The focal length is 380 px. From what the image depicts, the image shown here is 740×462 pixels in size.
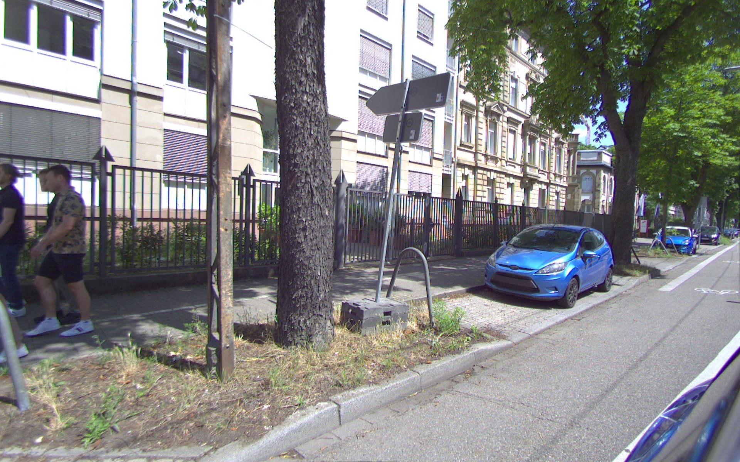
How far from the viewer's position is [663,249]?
59.2 feet

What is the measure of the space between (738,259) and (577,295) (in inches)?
635

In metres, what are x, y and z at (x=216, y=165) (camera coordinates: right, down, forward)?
(-1.19, -0.47, 3.06)

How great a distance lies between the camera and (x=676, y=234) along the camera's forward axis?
2046cm

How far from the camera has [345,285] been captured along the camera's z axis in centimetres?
738

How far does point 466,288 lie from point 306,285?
3.23m

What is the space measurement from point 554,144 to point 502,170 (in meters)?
9.92

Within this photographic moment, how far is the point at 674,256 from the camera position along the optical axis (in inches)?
686

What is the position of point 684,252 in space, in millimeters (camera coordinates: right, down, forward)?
(15531, 1209, 18592)

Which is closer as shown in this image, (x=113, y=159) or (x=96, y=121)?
(x=113, y=159)

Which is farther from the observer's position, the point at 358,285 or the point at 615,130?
the point at 615,130

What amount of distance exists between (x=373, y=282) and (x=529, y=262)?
3.00 metres

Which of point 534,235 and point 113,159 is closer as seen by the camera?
point 113,159

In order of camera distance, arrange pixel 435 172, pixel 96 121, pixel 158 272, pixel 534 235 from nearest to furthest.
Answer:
pixel 158 272, pixel 534 235, pixel 96 121, pixel 435 172

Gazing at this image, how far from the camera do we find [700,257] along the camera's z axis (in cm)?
1794

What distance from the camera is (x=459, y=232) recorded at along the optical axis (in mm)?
13204

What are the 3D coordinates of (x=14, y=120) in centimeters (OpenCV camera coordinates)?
(-885, -257, 965)

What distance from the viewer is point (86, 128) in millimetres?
10650

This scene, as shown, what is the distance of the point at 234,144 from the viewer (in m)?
3.02

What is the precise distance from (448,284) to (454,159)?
1631 cm

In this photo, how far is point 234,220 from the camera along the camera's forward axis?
306 centimetres

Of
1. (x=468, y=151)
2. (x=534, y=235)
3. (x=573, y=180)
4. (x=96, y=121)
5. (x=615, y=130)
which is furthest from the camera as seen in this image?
(x=573, y=180)

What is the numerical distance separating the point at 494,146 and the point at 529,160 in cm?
621
